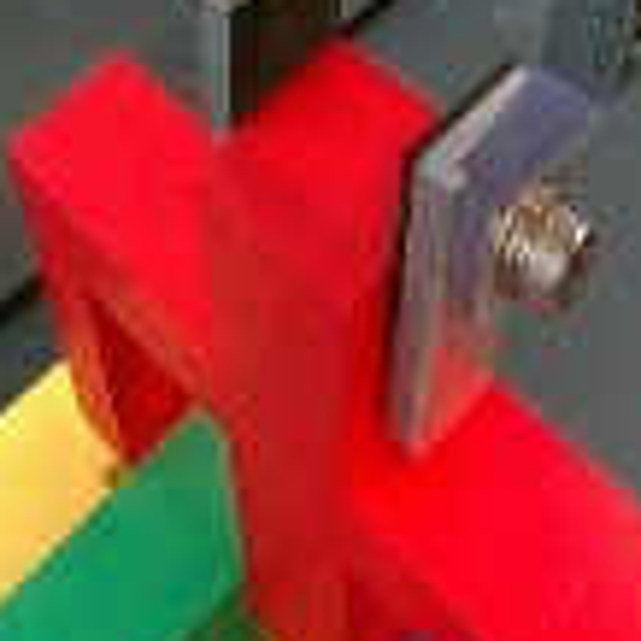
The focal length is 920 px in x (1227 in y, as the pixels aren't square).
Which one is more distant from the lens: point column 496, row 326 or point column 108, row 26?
Point column 108, row 26
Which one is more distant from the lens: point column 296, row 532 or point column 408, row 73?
Point column 408, row 73
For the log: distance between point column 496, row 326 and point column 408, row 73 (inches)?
Around 12.6 inches
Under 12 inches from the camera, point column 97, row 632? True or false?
True
